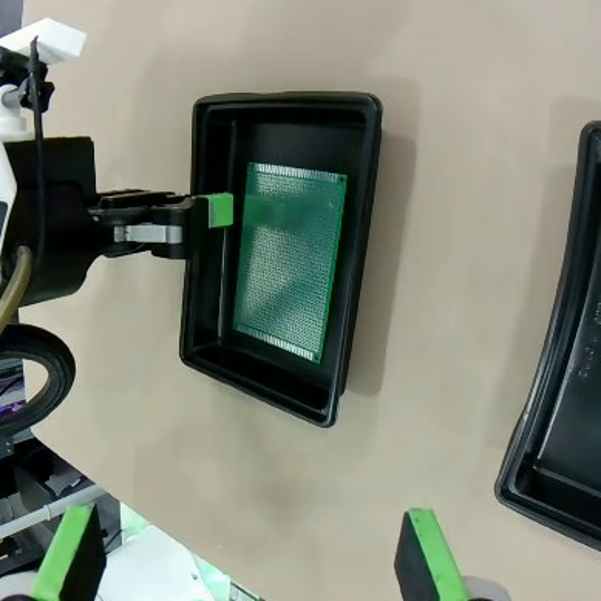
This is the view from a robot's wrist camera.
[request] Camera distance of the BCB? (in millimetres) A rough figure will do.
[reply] 353
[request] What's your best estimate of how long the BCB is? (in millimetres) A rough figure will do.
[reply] 119
